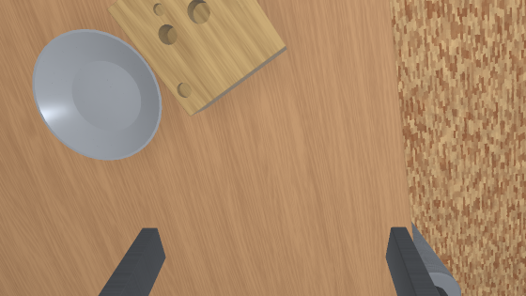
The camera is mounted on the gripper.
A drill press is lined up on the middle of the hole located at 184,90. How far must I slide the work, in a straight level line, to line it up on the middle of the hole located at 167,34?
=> approximately 5.5 cm
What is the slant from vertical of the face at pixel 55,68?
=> approximately 53 deg
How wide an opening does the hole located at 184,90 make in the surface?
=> approximately 1.5 cm
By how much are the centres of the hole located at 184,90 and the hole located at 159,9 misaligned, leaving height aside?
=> approximately 7.9 cm
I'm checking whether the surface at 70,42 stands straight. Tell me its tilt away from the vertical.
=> approximately 53 deg
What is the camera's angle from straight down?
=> approximately 15 deg
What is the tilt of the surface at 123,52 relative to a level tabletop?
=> approximately 36 deg
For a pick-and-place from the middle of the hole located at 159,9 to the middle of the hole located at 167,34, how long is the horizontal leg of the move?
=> approximately 2.4 cm
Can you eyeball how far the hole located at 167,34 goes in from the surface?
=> approximately 2.6 cm
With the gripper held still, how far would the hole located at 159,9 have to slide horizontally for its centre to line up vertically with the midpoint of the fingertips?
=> approximately 17.5 cm
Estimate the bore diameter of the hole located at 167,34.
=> approximately 1.9 cm
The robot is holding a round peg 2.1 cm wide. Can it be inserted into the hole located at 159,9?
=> no
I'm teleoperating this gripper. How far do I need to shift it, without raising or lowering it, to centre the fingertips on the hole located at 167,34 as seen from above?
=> approximately 15.6 cm
